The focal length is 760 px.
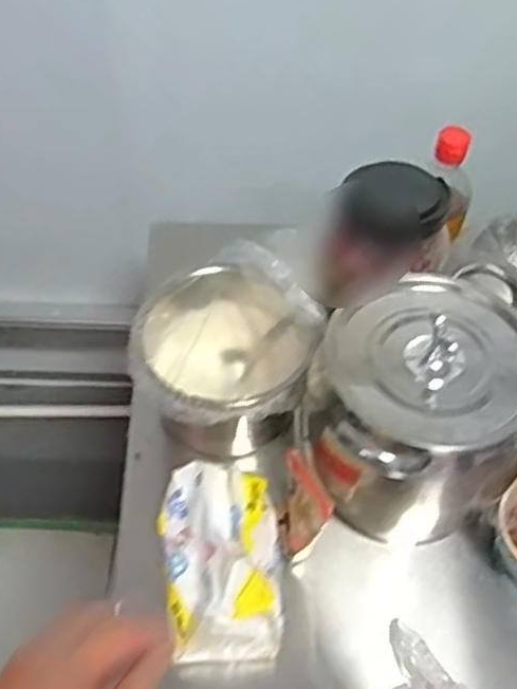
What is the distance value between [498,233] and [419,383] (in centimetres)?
25.6

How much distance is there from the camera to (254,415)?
0.650 m

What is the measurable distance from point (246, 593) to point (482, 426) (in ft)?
0.716

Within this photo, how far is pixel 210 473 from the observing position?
24.77 inches

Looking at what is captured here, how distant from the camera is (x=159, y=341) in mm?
712

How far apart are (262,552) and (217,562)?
2.36 inches

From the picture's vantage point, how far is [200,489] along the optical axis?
624 millimetres

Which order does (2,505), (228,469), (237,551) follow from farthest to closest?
(2,505) → (228,469) → (237,551)

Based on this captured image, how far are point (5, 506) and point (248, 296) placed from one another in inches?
33.79

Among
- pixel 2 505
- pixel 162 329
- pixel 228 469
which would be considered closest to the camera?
pixel 228 469

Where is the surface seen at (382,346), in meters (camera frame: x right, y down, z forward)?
(0.098, 0.002, 0.609)

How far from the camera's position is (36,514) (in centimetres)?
140.6

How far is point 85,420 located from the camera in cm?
137.2

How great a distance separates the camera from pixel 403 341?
614mm

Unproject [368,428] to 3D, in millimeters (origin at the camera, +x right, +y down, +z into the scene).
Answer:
(84, 65, 583)

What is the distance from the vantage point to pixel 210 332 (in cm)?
74.5

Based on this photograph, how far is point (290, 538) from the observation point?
633mm

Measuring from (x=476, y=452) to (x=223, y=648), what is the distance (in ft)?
0.807

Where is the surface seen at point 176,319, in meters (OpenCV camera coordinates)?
(-0.077, -0.022, 0.719)

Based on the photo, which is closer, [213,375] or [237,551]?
[237,551]

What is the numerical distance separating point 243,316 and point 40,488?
2.525ft

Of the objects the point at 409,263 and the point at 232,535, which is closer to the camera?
the point at 232,535
